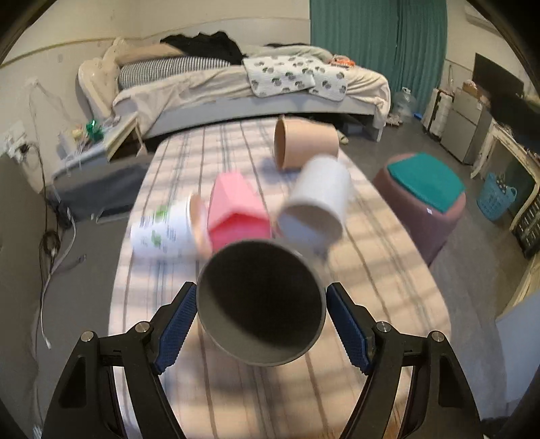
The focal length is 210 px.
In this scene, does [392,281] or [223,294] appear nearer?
[223,294]

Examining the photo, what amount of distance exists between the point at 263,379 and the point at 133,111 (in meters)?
1.434

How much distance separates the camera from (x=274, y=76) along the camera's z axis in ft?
3.308

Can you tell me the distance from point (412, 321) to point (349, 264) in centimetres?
10.2

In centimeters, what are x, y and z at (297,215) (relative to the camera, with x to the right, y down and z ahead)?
(3.4, -1.5, 20.3)

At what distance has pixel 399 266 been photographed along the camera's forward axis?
0.209m

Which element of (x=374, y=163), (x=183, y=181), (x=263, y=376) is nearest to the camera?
(x=263, y=376)

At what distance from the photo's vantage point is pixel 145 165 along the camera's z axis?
539 millimetres

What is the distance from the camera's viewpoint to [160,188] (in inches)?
12.76

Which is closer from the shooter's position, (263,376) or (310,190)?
(263,376)

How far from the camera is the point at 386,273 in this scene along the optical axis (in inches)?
8.09

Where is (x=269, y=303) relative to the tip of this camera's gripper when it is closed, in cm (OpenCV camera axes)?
(0.6, 2.1, 2.4)

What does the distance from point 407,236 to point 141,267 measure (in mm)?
351

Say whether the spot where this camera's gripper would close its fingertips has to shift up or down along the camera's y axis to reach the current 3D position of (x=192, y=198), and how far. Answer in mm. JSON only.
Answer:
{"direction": "up", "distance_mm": 67}

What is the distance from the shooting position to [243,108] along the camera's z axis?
44.30 inches

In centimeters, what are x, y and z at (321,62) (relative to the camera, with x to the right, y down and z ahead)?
(41.6, -119.0, 106.9)

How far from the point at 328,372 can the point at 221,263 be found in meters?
0.137

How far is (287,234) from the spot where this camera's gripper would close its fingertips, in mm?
108

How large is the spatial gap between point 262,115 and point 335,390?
1.486 meters

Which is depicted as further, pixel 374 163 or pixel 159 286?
pixel 374 163

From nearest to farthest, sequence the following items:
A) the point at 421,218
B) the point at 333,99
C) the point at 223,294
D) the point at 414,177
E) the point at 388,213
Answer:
1. the point at 223,294
2. the point at 388,213
3. the point at 421,218
4. the point at 414,177
5. the point at 333,99

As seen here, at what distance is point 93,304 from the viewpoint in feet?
1.237

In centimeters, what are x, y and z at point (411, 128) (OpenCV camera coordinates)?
(184.6, -126.7, 184.4)

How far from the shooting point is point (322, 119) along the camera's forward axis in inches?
59.20

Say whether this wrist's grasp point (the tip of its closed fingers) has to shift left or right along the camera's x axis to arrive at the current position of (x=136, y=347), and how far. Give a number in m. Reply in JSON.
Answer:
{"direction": "left", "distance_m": 0.047}

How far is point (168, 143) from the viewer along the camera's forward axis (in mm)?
445

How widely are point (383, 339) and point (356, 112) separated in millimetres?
1622
